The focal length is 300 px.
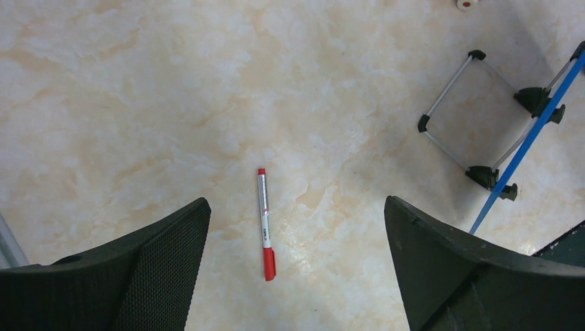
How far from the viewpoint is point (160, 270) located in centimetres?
9.4

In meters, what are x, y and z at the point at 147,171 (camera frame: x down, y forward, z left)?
(0.007, 0.363, 0.182)

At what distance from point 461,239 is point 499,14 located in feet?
1.698

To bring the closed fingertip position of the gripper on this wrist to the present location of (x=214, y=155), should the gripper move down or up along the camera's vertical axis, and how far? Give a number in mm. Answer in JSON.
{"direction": "up", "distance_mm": 32}

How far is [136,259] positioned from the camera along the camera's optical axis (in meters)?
0.080

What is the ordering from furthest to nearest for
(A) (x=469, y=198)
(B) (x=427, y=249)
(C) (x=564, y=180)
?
1. (C) (x=564, y=180)
2. (A) (x=469, y=198)
3. (B) (x=427, y=249)

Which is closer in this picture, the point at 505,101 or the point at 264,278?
the point at 264,278

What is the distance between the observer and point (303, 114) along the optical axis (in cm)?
39.9

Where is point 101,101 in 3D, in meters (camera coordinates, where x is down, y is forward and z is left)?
(-0.078, 0.356, 0.236)

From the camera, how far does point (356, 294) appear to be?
40.4 cm

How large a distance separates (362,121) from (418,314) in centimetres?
33.0

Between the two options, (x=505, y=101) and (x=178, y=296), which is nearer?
(x=178, y=296)

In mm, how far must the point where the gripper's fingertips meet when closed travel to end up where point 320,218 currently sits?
256

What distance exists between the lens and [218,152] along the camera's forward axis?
14.88 inches

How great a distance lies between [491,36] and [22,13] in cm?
62.9

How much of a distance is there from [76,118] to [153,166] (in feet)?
0.342

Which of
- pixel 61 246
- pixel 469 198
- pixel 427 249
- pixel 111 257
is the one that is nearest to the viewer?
pixel 111 257

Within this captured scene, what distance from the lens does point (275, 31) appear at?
39.6 cm

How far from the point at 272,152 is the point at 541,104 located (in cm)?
39.6

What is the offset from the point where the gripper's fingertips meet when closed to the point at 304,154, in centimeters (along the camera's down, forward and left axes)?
(-3.4, 24.8, -1.0)

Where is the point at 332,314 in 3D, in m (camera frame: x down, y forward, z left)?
(0.199, 0.397, -0.047)

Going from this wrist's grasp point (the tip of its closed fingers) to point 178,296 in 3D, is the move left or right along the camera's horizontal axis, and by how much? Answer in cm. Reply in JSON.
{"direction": "left", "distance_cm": 4.4}

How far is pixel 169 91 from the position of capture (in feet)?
1.214

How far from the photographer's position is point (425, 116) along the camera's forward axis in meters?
0.426

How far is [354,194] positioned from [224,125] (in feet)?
0.642

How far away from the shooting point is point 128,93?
0.362 metres

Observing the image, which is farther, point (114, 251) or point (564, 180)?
point (564, 180)
